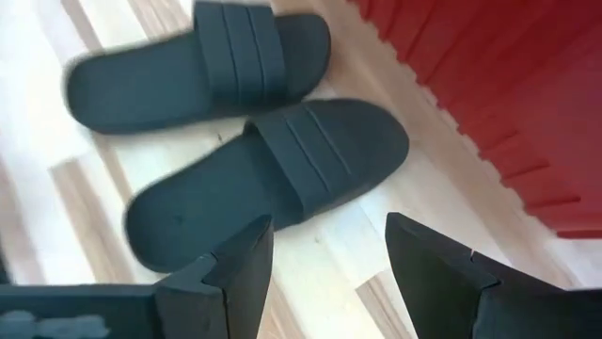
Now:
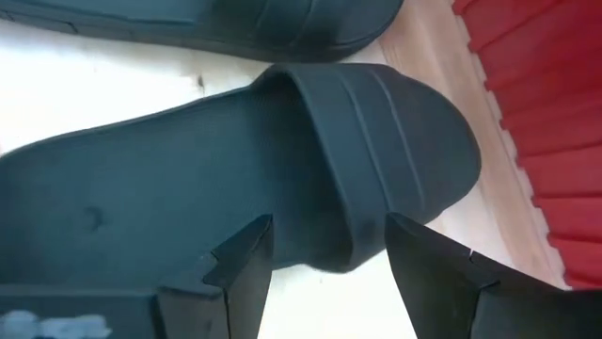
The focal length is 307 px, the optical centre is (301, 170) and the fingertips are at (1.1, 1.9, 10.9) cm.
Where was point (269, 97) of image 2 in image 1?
[253, 136]
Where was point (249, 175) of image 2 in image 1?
[252, 183]
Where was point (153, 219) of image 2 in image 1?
[207, 215]
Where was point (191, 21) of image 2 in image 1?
[201, 111]
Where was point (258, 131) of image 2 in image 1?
[252, 156]
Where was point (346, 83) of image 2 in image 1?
[288, 121]
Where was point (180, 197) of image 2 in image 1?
[218, 201]
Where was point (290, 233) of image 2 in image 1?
[280, 210]
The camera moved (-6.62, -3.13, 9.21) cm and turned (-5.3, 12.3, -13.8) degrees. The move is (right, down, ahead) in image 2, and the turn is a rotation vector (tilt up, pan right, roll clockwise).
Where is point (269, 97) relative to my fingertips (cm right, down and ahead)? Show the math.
In image 1: (253, 136)
Lens distortion: small
Corrected for the turn = (253, 136) rotated by (5.3, -12.3, 13.8) degrees = (195, 85)
Disparity in x = 195 - 269 = -74 px
Pixels from centre = 195 - 301 = -106 px
Depth = (focal length * move right - pixels from centre * move ahead) / disparity = (307 * (-6.62) - (-106) * 9.21) / (-74) = (-2032.34 - (-976.26)) / (-74) = -1056.08 / (-74) = 14.3 cm
Right of the camera = (x - centre x) * depth / focal length = (269 - 301) * 14.3 / 307 = -1.5 cm
Down from the camera = (y - centre y) * depth / focal length = (97 - 170) * 14.3 / 307 = -3.4 cm
From the fingertips = (right, down, depth) - fingertips = (-1.5, -3.4, 14.3) - (1.1, 1.9, 10.9) = (-2.6, -5.3, 3.4) cm
Between the fingers? no
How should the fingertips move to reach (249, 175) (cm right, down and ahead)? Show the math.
In image 1: (252, 183)
Lens distortion: small
Corrected for the turn = (252, 183) rotated by (5.3, -12.3, 13.8) degrees = (183, 134)
Disparity in x = 183 - 249 = -66 px
Pixels from centre = 183 - 301 = -118 px
Depth = (focal length * move right - pixels from centre * move ahead) / disparity = (307 * (-6.62) - (-118) * 9.21) / (-66) = (-2032.34 - (-1086.78)) / (-66) = -945.56 / (-66) = 14.3 cm
Right of the camera = (x - centre x) * depth / focal length = (249 - 301) * 14.3 / 307 = -2.4 cm
Down from the camera = (y - centre y) * depth / focal length = (175 - 170) * 14.3 / 307 = 0.2 cm
From the fingertips = (right, down, depth) - fingertips = (-2.4, 0.2, 14.3) - (1.1, 1.9, 10.9) = (-3.5, -1.7, 3.4) cm
Between the fingers? no
